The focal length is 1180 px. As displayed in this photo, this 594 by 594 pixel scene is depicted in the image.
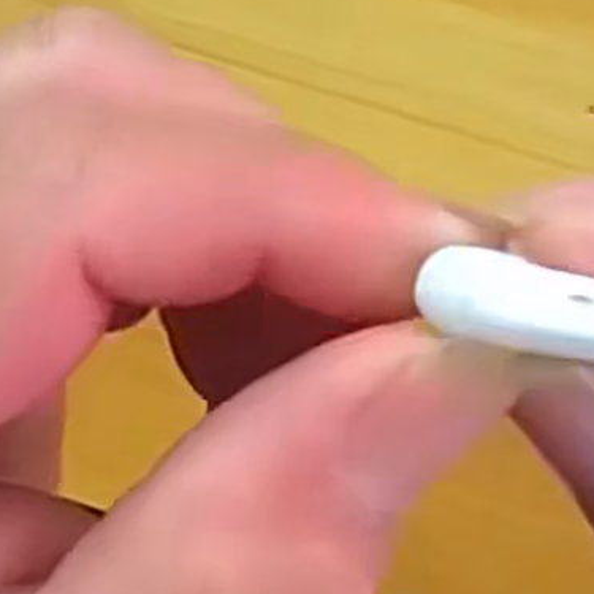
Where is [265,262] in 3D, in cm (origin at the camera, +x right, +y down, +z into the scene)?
(-0.3, -0.3, 9.8)

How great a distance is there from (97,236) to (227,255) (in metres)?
0.011

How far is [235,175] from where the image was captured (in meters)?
0.096

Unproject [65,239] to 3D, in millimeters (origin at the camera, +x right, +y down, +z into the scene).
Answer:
(-17, -4, 91)

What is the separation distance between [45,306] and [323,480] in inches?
1.04

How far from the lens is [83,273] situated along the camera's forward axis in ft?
0.306

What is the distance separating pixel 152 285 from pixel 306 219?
14 mm

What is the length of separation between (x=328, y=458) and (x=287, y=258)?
0.055 ft

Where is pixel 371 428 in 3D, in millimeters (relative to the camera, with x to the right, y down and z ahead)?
(6, 11, 98)

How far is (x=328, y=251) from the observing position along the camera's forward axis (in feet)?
0.327

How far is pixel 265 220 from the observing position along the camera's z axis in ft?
0.318

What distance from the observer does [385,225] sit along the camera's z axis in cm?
10.2

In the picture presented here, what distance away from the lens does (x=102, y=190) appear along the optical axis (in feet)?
0.302

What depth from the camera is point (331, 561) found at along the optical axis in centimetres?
10.0

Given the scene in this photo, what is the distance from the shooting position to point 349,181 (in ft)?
0.336

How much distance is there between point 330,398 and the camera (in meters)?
0.098
